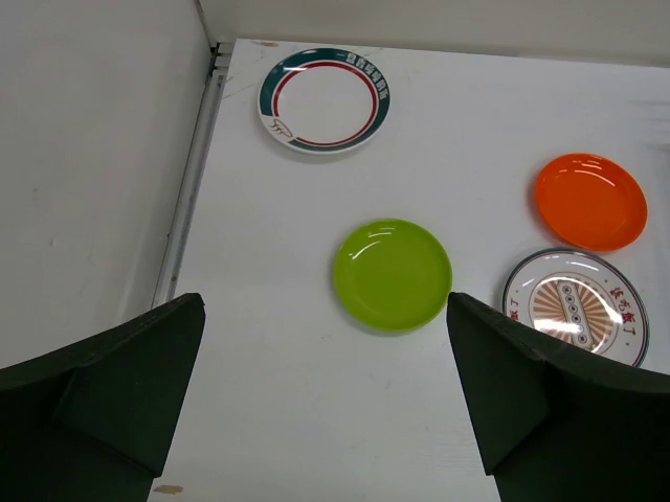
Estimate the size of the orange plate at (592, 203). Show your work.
Physical span ≈ 14.9 cm
Opposite edges: (551, 162), (631, 242)
Span in the image = √((631 − 551)² + (242 − 162)²) = 113 px
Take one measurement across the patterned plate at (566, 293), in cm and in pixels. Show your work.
Physical span ≈ 17.2 cm
Opposite edges: (512, 273), (647, 324)
Span in the image = √((647 − 512)² + (324 − 273)²) = 144 px
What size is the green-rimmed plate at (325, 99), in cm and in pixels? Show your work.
Physical span ≈ 19.9 cm
Opposite edges: (259, 100), (389, 100)
Span in the image = 389 − 259 = 130 px
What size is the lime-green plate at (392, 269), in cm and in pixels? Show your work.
Physical span ≈ 15.1 cm
Opposite edges: (333, 275), (451, 275)
Span in the image = 451 − 333 = 118 px
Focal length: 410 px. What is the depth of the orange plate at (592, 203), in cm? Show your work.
Depth = focal length × physical span / span in the image = 410 × 14.9 / 113 = 54.1 cm
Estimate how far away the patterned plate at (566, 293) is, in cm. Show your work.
Depth = focal length × physical span / span in the image = 410 × 17.2 / 144 = 49.0 cm
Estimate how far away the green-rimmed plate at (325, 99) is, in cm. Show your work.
Depth = focal length × physical span / span in the image = 410 × 19.9 / 130 = 62.8 cm
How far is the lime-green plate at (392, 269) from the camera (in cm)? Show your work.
Depth = focal length × physical span / span in the image = 410 × 15.1 / 118 = 52.5 cm
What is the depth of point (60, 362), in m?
0.085
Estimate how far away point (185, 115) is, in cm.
62.5
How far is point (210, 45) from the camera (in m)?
0.697
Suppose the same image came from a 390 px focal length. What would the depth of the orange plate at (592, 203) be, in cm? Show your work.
Depth = focal length × physical span / span in the image = 390 × 14.9 / 113 = 51.4 cm
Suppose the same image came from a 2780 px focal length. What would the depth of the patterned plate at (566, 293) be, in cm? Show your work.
Depth = focal length × physical span / span in the image = 2780 × 17.2 / 144 = 332.1 cm
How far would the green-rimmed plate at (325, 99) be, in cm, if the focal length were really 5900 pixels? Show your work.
Depth = focal length × physical span / span in the image = 5900 × 19.9 / 130 = 903.2 cm
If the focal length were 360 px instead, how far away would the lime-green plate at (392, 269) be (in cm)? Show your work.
Depth = focal length × physical span / span in the image = 360 × 15.1 / 118 = 46.1 cm
